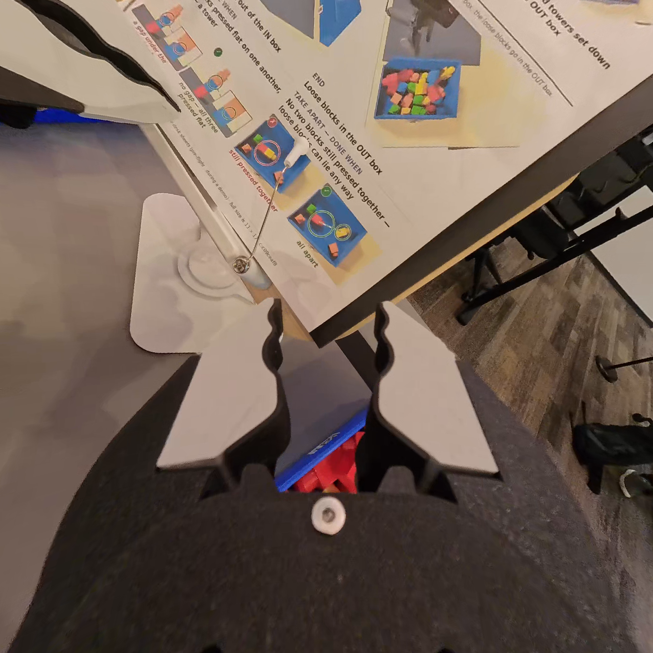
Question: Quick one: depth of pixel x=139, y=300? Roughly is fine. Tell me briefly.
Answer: Pixel x=139, y=300 appears at a camera distance of 12 inches.

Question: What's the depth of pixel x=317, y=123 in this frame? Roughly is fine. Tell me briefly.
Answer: In this image, the depth of pixel x=317, y=123 is roughly 7 inches.

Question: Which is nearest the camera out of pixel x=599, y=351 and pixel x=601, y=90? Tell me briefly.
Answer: Between pixel x=601, y=90 and pixel x=599, y=351, the nearer to the camera turns out to be pixel x=601, y=90.

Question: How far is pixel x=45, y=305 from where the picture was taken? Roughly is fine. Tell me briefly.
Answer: Pixel x=45, y=305 lies at roughly 11 inches from the camera.

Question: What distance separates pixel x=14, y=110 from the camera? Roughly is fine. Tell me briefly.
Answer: Pixel x=14, y=110 sits 6 inches from the camera.

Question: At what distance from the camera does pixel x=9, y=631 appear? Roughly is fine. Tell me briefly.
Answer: The camera sees pixel x=9, y=631 at a depth of 7 inches.

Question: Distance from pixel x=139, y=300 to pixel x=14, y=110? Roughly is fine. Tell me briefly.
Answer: As the crow flies, pixel x=14, y=110 to pixel x=139, y=300 is 7 inches.

